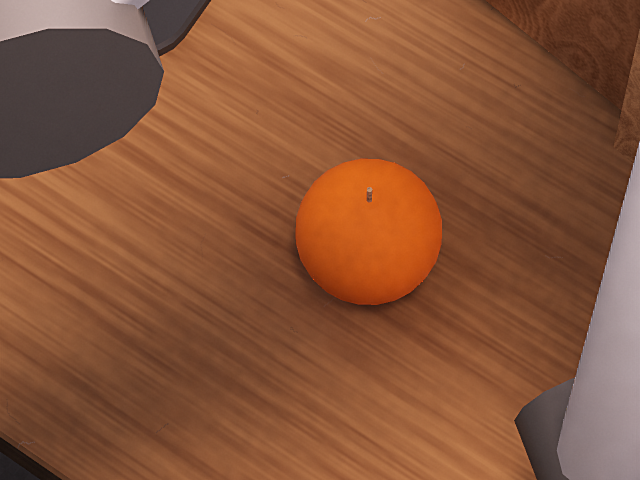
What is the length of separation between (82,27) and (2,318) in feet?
2.097

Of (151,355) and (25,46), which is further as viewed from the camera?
(151,355)

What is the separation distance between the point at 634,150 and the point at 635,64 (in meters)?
0.069

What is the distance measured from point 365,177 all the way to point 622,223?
1.176ft

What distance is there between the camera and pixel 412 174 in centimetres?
102.0

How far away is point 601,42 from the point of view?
105.0cm

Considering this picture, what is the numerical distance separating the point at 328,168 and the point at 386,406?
5.06 inches

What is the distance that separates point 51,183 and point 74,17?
2.175 feet

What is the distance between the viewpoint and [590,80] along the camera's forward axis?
1.084m

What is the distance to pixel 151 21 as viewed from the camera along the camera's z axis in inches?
43.51

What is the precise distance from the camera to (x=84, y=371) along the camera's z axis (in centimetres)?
103.1

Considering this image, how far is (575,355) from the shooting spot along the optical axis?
1032 mm

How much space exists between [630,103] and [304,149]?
16.2 centimetres

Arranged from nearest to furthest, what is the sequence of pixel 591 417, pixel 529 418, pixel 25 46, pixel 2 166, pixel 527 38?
1. pixel 25 46
2. pixel 2 166
3. pixel 591 417
4. pixel 529 418
5. pixel 527 38

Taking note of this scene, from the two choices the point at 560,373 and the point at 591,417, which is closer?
the point at 591,417

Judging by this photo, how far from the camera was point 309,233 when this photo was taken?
100.7cm

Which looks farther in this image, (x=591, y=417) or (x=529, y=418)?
(x=529, y=418)

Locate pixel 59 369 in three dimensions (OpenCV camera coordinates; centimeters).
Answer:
(-12.2, 6.1, 103.1)

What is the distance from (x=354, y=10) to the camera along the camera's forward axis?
3.670 feet

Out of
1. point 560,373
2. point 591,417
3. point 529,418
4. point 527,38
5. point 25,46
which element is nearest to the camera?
point 25,46

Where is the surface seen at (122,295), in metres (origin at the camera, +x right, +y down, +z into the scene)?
(-0.094, 0.026, 1.048)

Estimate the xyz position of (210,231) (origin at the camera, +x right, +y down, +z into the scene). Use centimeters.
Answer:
(-5.3, -0.4, 106.3)

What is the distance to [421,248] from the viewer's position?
3.292ft
